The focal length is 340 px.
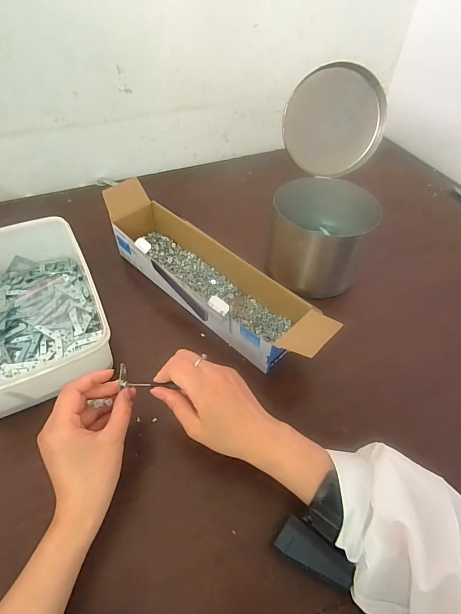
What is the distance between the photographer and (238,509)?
34.8 centimetres

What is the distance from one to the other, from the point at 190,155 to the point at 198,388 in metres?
0.649

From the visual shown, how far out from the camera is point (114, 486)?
0.318 metres

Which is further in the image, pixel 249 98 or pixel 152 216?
pixel 249 98

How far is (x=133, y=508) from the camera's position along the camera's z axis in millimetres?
347

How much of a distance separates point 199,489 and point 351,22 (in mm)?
921

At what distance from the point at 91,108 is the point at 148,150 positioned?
0.442 ft

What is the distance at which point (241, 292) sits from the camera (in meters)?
0.535

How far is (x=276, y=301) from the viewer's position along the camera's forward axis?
0.488 meters

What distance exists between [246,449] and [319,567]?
0.111 meters

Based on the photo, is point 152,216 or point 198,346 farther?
point 152,216

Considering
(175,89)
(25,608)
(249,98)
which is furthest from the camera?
(249,98)

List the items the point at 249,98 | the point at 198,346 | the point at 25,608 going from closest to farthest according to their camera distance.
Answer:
the point at 25,608
the point at 198,346
the point at 249,98

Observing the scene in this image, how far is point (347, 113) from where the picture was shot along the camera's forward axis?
0.524m

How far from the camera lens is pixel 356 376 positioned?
444 millimetres

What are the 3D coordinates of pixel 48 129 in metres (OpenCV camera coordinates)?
(-0.353, -0.344, 0.667)

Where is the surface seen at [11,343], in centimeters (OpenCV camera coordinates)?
(-28.9, 4.9, 45.4)

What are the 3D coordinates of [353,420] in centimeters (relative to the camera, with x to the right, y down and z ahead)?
(14.7, 13.5, 41.0)

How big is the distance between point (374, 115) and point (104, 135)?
0.512 meters

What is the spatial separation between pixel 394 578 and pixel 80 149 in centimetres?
82.4

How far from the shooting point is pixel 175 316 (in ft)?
1.710

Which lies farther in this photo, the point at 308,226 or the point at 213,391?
the point at 308,226

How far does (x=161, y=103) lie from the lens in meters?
0.699
